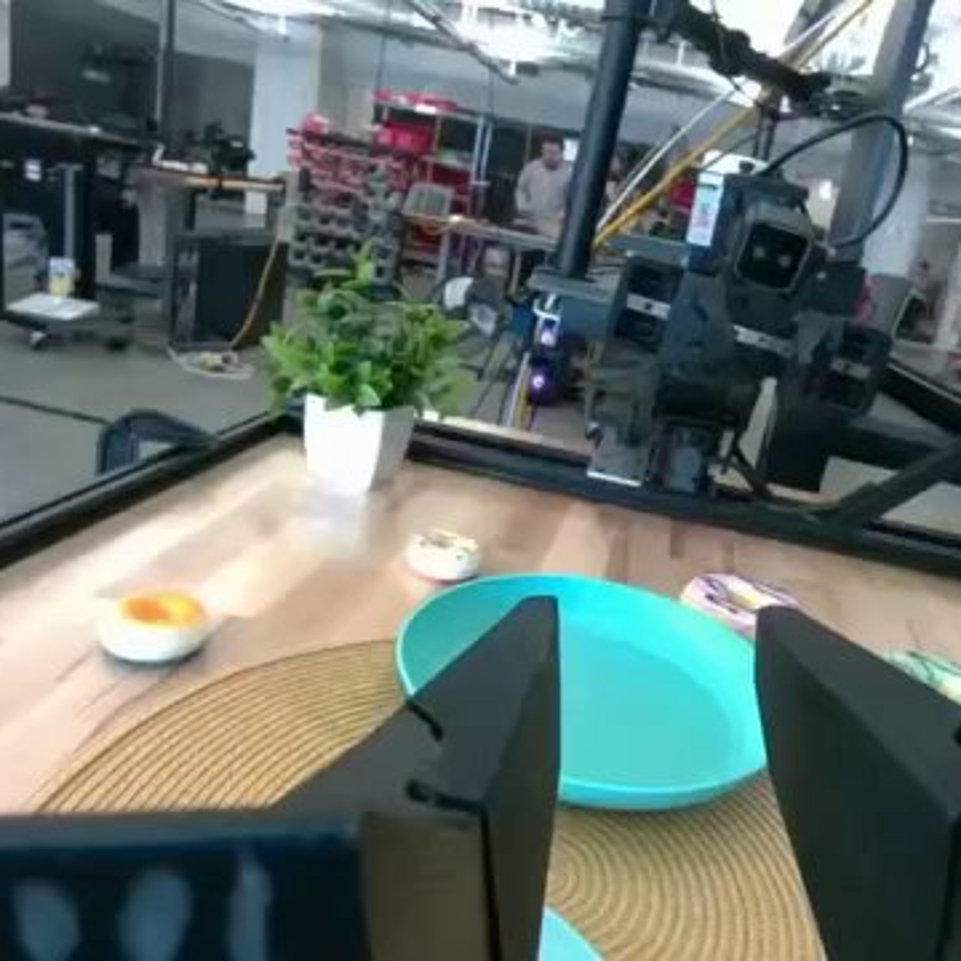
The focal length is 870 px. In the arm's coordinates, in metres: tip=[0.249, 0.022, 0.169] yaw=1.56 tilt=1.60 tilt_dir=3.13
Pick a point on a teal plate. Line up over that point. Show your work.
Teal plate: at (658, 679)
Spot straight below the gripper: below the image
Gap right in the image: about 0.066 m
Gap up in the image: about 0.351 m
Image right, in the arm's axes = (cos(yaw), sin(yaw)) = (cos(1.56), sin(1.56)) = (0.011, 1.000)
Image up, in the arm's axes = (-sin(yaw), cos(yaw)) = (-1.000, 0.011)
Move = gap right * image right + gap up * image up = 0.066 * (0.011, 1.000) + 0.351 * (-1.000, 0.011) = (-0.350, 0.070) m
Goal = tip + move = (0.249, 0.022) + (-0.350, 0.070) = (-0.101, 0.092) m
Distance to move = sqrt((-0.350)^2 + 0.070^2) = 0.357 m
Lined up before the move (within 0.02 m)? 0.357 >= 0.02, so no
